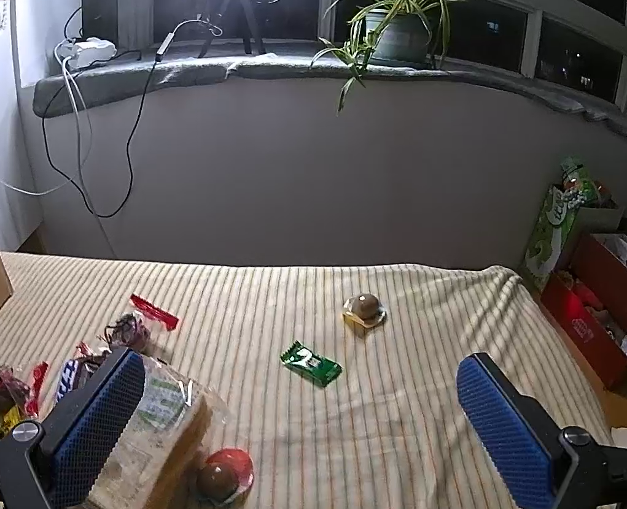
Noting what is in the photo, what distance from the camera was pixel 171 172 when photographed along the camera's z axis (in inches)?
26.89

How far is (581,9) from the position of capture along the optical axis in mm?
1075

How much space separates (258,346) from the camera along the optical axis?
0.322 m

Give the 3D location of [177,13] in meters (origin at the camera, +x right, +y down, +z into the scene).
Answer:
(-0.503, -0.902, 1.140)

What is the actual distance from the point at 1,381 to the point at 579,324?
94.2cm

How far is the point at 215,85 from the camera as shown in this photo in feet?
1.979

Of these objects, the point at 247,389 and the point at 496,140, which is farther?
the point at 496,140

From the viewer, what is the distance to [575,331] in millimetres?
675

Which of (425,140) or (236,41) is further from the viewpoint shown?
(236,41)

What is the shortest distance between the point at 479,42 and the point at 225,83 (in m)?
1.187

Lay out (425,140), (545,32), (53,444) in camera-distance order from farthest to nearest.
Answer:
(545,32), (425,140), (53,444)

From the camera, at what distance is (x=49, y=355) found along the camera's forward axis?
27.8cm

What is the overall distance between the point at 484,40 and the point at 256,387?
1.553 meters

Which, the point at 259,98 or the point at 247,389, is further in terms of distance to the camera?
the point at 259,98

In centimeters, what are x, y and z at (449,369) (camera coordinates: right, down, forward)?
(12.0, 10.1, 30.7)

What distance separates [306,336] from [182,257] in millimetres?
537

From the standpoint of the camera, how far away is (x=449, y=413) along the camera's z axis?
26.7cm

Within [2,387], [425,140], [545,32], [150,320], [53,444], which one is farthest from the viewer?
[545,32]

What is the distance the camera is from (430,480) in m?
0.218

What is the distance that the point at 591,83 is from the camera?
1.287 meters

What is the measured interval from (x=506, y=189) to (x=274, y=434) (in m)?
0.736

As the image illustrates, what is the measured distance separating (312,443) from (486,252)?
748 mm

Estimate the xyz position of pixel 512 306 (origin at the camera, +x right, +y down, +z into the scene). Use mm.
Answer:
(214, 56, 364)
